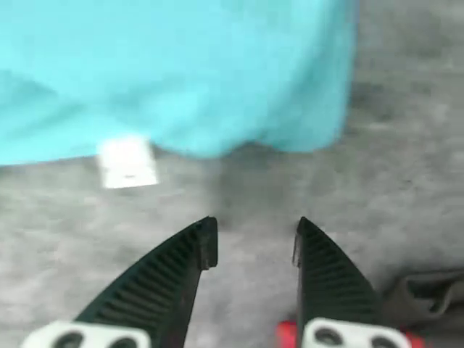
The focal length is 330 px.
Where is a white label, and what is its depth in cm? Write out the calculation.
Pixel: (127, 163)
Edge pixels: (98, 166), (154, 158)
Size in pixels = sqrt((154 - 98)^2 + (166 - 158)^2) = 57 px
True size ≈ 2.1 cm
Depth = focal length * true size / size in pixels = 330 * 2.1 / 57 = 12.2 cm
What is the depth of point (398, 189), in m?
0.116
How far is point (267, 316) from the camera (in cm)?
14.6
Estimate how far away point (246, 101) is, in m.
0.103
